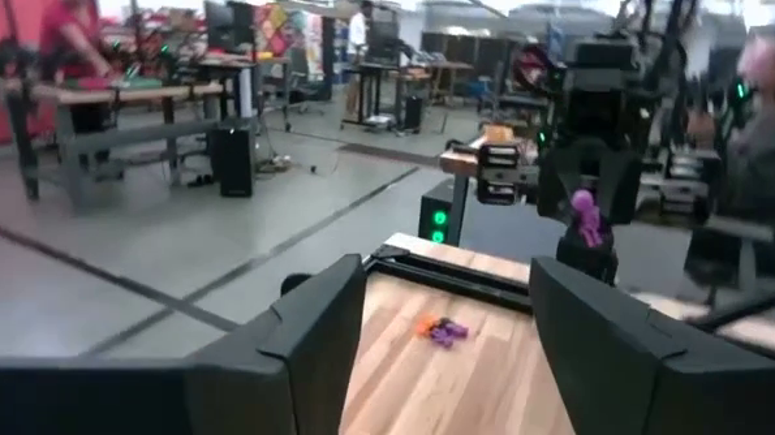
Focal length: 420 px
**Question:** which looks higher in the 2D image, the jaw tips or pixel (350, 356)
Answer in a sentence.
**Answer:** The jaw tips are higher in the 2D image.

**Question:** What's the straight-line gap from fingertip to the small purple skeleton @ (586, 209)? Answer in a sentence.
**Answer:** The gap between the jaw tips and the small purple skeleton @ (586, 209) is about 0.206 m.

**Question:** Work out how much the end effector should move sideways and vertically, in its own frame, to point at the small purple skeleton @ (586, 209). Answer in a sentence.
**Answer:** The sideways and vertical offset from the gripper's axis to the small purple skeleton @ (586, 209) is 0.106 m right and 0.045 m down.

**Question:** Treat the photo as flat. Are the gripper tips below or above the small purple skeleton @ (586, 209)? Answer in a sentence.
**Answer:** In the photo, the gripper tips are below the small purple skeleton @ (586, 209).

